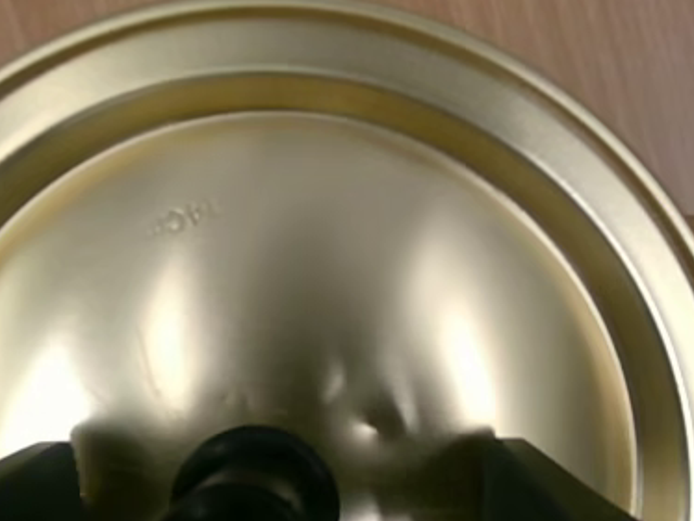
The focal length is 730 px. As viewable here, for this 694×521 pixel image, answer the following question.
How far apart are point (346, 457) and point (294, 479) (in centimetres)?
2.0

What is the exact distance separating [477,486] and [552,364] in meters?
0.03

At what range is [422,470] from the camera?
131 millimetres

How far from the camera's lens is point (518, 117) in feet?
0.41

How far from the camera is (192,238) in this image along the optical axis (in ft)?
0.43

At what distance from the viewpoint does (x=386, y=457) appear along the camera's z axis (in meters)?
0.13

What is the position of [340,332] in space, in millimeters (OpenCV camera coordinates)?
(-1, 13, 132)

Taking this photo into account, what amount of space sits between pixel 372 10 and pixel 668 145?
0.358 ft

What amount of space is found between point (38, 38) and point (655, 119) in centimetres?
16.7

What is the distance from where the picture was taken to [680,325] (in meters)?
0.12

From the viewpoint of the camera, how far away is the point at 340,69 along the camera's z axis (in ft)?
0.41

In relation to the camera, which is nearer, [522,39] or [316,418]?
[316,418]

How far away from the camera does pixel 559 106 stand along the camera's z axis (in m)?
0.12

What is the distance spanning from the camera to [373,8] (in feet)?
0.41

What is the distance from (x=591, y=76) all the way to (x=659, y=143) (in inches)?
1.02

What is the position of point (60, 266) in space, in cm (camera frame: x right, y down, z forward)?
(-5.3, 0.1, 13.3)

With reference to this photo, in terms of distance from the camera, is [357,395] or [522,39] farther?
[522,39]

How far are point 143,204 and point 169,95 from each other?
2.0cm

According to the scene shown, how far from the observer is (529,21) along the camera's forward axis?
0.19m

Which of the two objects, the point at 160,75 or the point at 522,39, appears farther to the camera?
the point at 522,39

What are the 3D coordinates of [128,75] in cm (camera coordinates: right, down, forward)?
(-3.8, -3.2, 12.7)
